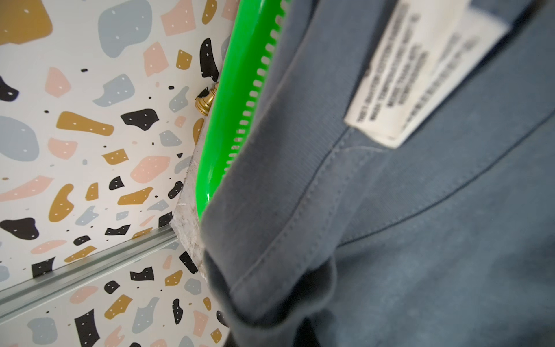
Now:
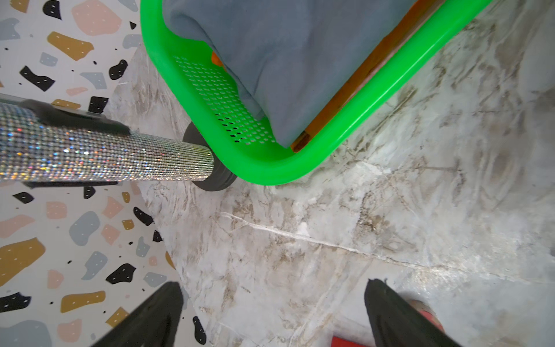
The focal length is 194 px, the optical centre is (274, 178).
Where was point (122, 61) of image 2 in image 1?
[177, 183]
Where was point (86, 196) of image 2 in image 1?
[178, 322]
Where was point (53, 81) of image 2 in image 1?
[129, 226]
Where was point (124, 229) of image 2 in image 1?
[215, 346]
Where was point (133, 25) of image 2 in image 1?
[180, 155]
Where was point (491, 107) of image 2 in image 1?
out of view
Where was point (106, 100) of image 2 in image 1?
[170, 214]
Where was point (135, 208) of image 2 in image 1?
[219, 315]
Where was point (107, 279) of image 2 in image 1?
out of view
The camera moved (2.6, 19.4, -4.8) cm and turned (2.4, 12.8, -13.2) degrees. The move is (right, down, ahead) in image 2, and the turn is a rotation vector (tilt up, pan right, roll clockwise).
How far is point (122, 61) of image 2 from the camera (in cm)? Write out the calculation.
Same point in image 1: (177, 183)
Lens distortion: small, but non-square pixels can throw off triangulation
Depth by eye ≈ 39.5 cm
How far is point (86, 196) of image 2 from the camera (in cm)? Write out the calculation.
Same point in image 1: (178, 322)
Lens distortion: small, but non-square pixels can throw off triangulation
Depth by eye ≈ 36.7 cm
